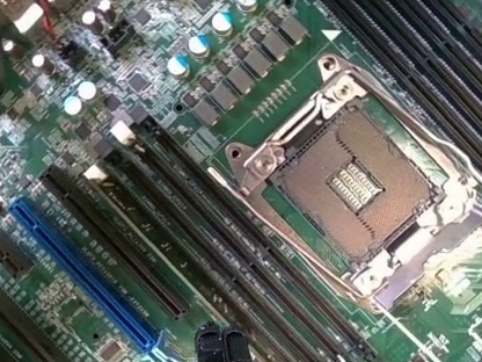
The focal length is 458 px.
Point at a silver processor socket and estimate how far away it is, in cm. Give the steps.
Location: (357, 181)
Edge pixels: (289, 117), (428, 257)
Span in pixels = √((428 − 289)² + (257 − 117)²) = 197 px
Real span ≈ 8.4 cm
Distance from the camera = focal length × real span / span in pixels = 458 × 8.4 / 197 = 19.5 cm
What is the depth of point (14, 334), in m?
0.209
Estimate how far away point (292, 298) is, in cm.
20.7
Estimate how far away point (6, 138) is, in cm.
21.2
